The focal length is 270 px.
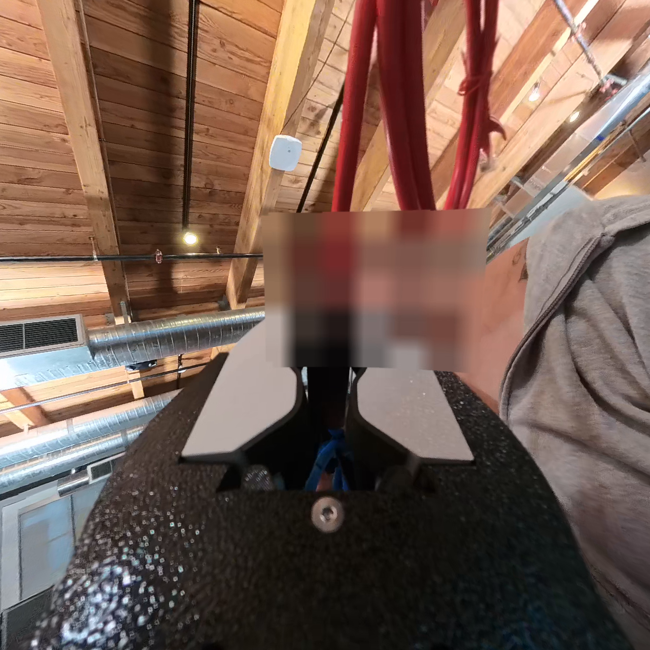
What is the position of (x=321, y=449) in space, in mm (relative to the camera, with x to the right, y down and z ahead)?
(-2, 58, 127)

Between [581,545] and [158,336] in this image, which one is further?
[158,336]

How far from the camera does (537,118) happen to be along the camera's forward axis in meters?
3.546

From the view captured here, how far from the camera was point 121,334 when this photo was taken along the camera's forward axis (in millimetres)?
2459

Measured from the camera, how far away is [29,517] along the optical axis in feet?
16.376

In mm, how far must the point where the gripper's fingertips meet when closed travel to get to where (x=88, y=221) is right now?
3016

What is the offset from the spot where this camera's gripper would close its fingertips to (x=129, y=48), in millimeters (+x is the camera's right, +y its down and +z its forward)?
(-1172, -1645, 1491)

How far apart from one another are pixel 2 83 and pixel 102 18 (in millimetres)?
671

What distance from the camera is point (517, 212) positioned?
13.542ft

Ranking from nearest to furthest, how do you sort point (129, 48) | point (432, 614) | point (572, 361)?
point (432, 614) < point (572, 361) < point (129, 48)

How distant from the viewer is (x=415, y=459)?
0.205 feet

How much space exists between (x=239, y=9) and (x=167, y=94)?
0.696 metres

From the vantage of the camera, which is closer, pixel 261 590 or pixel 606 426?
pixel 261 590

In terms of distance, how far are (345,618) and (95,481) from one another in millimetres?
7021

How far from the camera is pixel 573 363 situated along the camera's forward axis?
0.735 feet

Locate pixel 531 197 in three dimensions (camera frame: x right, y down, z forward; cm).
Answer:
(303.2, -187.8, 400.7)

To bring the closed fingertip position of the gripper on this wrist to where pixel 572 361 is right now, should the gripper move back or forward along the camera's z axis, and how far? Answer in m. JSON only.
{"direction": "forward", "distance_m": 0.080}

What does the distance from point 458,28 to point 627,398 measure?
3291mm

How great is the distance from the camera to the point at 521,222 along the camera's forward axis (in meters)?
4.285

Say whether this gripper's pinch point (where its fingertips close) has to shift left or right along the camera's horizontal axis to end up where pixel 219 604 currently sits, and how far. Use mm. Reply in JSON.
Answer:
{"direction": "left", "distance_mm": 16}

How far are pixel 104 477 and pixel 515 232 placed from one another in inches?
325.52

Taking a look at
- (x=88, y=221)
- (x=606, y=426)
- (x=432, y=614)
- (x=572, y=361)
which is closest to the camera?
(x=432, y=614)

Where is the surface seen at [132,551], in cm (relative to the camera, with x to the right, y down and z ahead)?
(-3.2, 3.8, 4.6)

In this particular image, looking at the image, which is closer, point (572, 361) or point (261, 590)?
point (261, 590)

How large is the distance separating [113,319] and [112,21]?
2622 millimetres

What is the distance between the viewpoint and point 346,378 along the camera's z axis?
110 millimetres

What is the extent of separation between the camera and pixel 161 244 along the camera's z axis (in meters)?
2.729
